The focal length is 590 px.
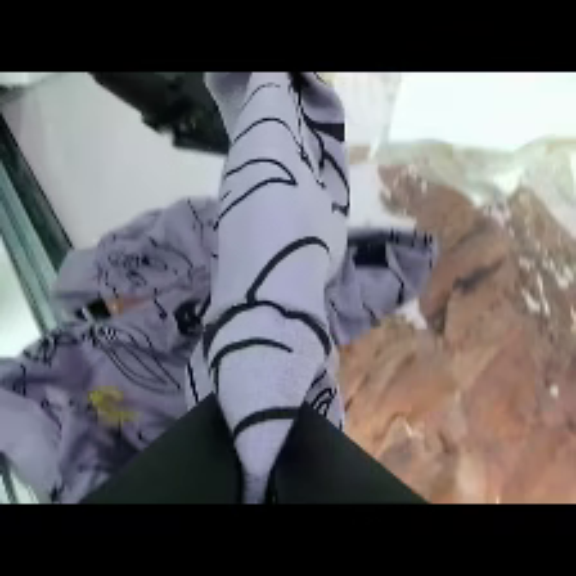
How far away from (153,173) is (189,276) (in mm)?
212

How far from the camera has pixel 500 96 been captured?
1.943 feet

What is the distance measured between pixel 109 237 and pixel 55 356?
169 millimetres

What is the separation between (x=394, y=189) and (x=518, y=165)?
0.397 feet

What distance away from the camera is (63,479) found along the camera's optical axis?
0.487 meters

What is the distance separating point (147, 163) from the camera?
2.591 ft

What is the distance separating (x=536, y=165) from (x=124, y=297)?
0.445m

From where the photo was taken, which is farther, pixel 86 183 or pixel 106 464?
pixel 86 183

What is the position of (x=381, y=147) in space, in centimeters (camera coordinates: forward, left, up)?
(66.2, -14.8, 19.3)

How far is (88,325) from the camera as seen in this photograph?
0.611 m

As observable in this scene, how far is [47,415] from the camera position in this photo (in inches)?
21.41

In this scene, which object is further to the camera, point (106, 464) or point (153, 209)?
point (153, 209)

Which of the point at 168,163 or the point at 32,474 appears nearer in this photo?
the point at 32,474

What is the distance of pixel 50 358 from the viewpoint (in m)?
0.581

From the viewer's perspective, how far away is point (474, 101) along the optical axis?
60.1cm

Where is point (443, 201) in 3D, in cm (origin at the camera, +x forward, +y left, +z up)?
(60.4, -19.8, 12.1)

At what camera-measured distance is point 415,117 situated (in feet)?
2.106

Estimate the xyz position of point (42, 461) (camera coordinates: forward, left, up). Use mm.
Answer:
(514, 180, -123)

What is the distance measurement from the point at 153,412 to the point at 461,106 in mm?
438

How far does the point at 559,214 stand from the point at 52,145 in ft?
2.247

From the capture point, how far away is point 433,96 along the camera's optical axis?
63.5 centimetres
